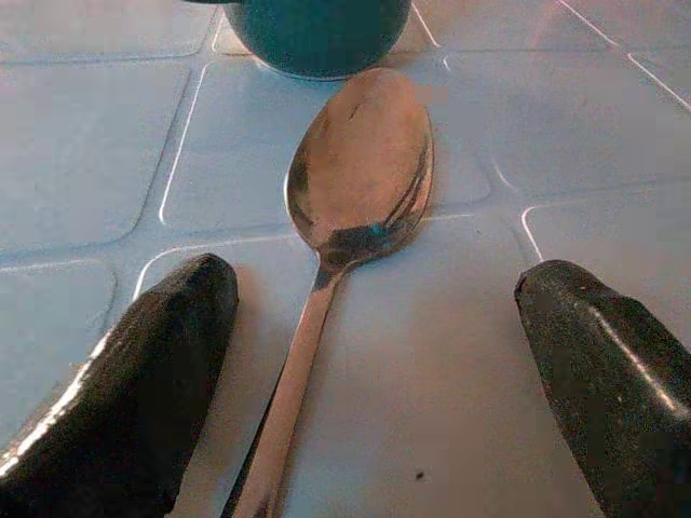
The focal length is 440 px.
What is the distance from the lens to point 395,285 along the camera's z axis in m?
0.114

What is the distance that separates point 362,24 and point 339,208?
0.281ft

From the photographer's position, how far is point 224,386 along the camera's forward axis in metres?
0.091

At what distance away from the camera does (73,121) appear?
149 mm

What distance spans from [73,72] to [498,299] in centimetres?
17.4

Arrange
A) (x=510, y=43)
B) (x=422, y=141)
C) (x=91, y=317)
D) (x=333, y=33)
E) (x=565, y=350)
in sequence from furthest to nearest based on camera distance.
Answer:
(x=510, y=43), (x=333, y=33), (x=422, y=141), (x=91, y=317), (x=565, y=350)

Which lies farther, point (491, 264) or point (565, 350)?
point (491, 264)

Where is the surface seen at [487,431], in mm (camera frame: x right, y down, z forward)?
(29, 37, 91)

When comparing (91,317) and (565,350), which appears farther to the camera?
(91,317)

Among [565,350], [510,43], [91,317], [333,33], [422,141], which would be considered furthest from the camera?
[510,43]

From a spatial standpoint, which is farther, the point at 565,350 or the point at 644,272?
the point at 644,272

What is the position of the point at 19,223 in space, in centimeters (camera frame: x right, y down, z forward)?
(-8.8, -0.8, 11.8)

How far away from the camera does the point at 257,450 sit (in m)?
0.084

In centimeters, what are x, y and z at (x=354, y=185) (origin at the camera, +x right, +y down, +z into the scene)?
(0.2, -1.8, 11.7)

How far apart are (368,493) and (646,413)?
1.92 inches

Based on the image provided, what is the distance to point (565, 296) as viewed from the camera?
3.19 inches

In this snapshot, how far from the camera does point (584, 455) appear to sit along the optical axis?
2.89 inches

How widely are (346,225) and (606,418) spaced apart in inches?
2.66

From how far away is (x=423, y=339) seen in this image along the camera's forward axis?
0.104 meters

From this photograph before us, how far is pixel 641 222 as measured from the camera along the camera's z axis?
0.135m

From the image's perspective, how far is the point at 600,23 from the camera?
0.229 meters

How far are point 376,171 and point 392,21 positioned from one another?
80 mm

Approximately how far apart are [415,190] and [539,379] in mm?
56
